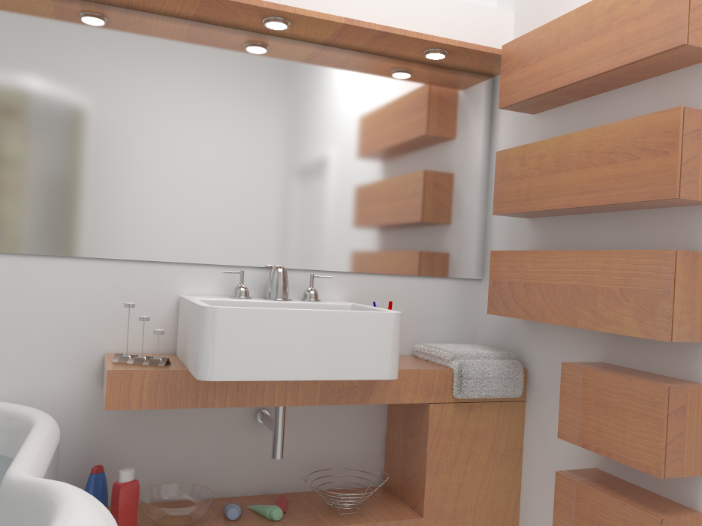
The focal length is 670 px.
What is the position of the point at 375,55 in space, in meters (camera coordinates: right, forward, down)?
(0.10, 2.70, -0.84)

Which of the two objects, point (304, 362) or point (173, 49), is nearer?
point (304, 362)

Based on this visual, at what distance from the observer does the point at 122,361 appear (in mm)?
2164

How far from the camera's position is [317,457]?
264 cm

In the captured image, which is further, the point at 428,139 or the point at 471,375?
the point at 428,139

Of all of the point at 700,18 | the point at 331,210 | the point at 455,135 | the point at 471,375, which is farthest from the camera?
the point at 455,135

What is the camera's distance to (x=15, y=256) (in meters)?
2.24

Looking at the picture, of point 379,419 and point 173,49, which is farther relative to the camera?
point 379,419

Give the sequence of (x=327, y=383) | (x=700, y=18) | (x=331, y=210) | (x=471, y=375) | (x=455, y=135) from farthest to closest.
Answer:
(x=455, y=135)
(x=331, y=210)
(x=471, y=375)
(x=327, y=383)
(x=700, y=18)

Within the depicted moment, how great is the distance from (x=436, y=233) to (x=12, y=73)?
5.52 ft

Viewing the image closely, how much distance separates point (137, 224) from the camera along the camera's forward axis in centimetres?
237

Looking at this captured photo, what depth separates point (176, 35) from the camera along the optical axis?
2.41 metres

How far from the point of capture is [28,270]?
225 centimetres

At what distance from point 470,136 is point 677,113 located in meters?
1.16

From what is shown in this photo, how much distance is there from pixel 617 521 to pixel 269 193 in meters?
1.60

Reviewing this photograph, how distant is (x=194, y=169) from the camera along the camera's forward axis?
2.44 meters

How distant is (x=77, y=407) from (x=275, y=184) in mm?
1068

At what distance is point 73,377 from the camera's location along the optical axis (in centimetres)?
231

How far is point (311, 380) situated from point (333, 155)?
0.98m

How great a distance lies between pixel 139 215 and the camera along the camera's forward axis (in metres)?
2.37

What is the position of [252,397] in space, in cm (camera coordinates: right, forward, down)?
(-32, 218, 44)

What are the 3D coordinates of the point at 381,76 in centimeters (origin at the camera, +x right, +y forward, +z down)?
(12, 271, -76)

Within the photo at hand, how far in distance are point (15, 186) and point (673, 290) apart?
2.06 metres
